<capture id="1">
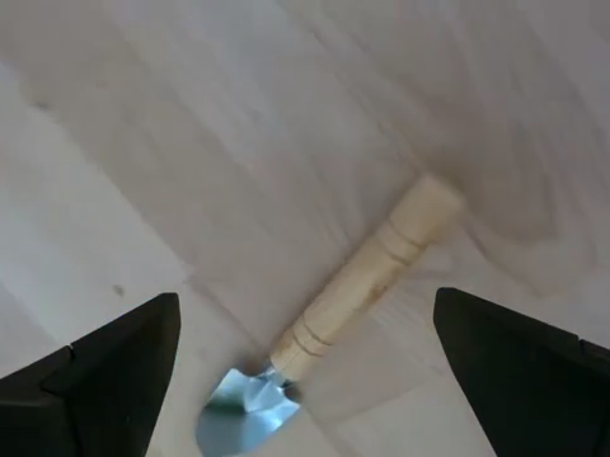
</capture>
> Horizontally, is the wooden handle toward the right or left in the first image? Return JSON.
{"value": "right"}
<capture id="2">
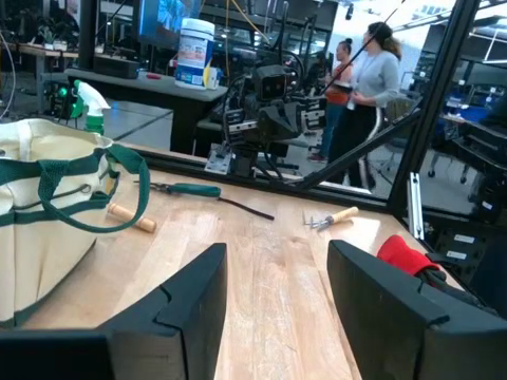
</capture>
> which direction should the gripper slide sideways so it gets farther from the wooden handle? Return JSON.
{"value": "right"}
